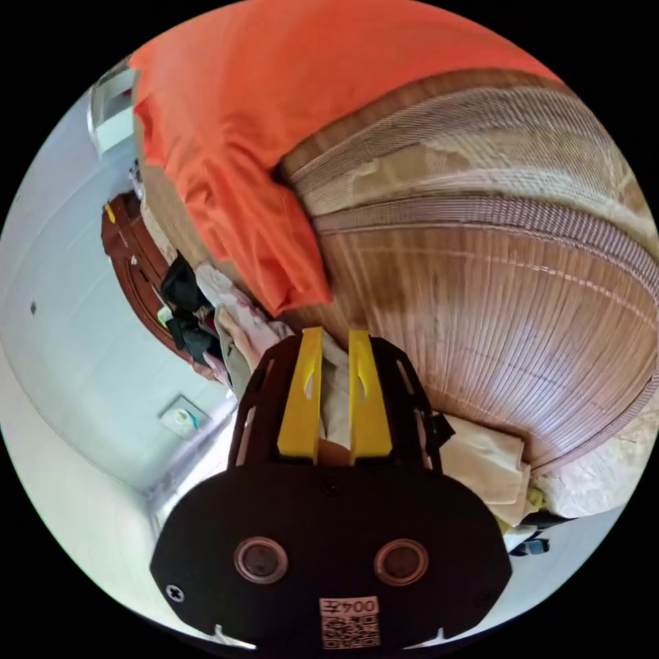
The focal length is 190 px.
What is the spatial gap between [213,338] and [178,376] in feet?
4.767

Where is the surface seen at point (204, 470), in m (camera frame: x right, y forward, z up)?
(-1.857, 2.024, -1.958)

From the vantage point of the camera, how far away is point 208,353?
1.302 meters

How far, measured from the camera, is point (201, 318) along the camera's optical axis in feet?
4.784

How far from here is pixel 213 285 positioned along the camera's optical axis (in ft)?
1.729

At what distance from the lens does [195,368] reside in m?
2.217

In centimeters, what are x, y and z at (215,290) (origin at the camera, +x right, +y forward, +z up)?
(-35.3, 51.8, 13.6)

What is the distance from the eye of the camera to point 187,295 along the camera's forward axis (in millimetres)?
1319

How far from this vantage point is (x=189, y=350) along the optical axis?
1497 millimetres

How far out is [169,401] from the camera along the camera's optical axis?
2028 mm

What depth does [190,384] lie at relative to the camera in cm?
224.6

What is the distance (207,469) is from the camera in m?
2.052

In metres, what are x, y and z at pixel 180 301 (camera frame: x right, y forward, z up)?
(-1.328, 1.381, 0.297)
